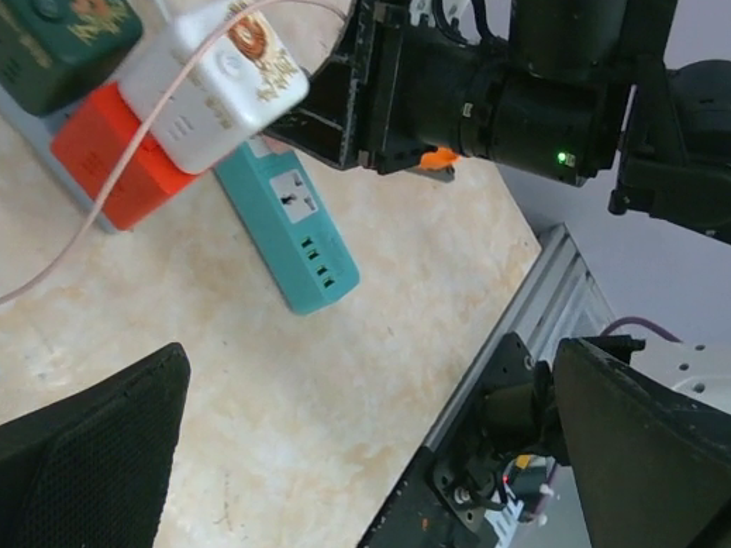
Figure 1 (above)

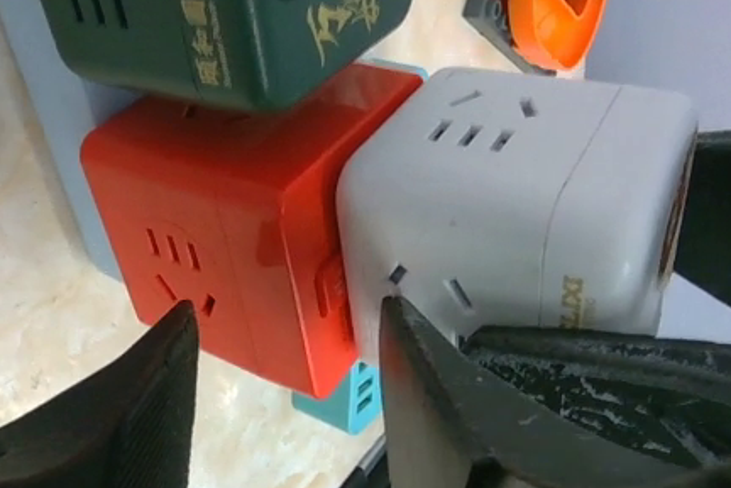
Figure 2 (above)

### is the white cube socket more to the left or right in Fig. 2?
right

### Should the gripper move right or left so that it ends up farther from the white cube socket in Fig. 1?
right

